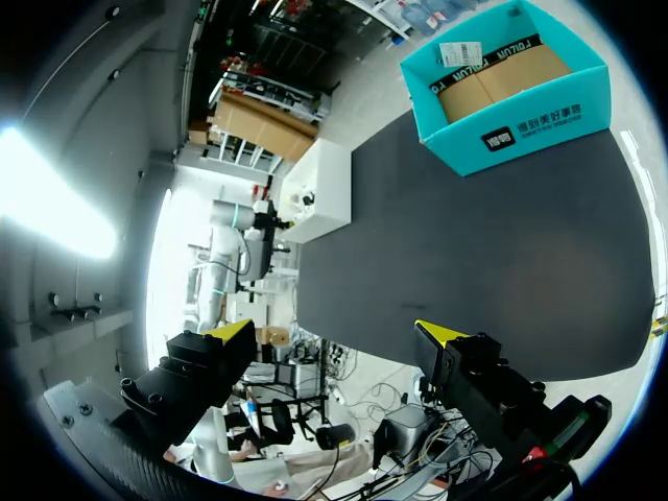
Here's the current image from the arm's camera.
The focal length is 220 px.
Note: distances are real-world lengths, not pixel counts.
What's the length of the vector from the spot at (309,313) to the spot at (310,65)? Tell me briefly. They're about 16.2ft apart.
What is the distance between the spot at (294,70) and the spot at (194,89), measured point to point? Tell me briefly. I get 7.2ft.
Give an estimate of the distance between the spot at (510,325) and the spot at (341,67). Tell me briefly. Around 14.4ft, point to point.
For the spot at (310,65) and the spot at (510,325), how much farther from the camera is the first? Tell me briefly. Around 10.7ft, I think.
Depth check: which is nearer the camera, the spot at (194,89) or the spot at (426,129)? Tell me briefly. The nearer one is the spot at (426,129).
